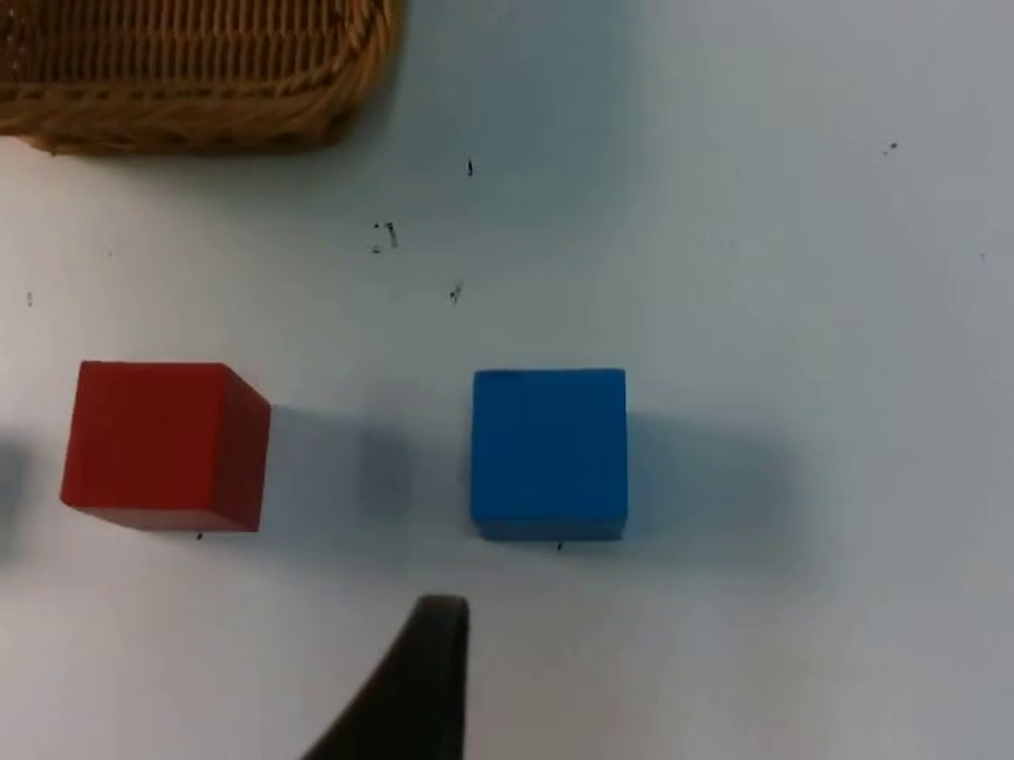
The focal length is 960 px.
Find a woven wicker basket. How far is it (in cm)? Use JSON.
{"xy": [287, 98], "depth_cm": 33.6}
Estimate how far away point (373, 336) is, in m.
0.38
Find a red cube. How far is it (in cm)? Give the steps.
Location: (167, 450)
Edges: (70, 436), (266, 454)
Apparent size = √((266 − 70)² + (454 − 436)²) = 197 px
Actual size ≈ 6.8 cm
Distance from the camera = focal length × actual size / apparent size = 960 × 6.8 / 197 = 33.1 cm
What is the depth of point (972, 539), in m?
0.34
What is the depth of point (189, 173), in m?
0.41
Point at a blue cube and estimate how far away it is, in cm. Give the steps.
Location: (547, 428)
Edges: (548, 371), (548, 539)
Apparent size = 539 − 371 = 168 px
Actual size ≈ 5.9 cm
Distance from the camera = focal length × actual size / apparent size = 960 × 5.9 / 168 = 33.7 cm
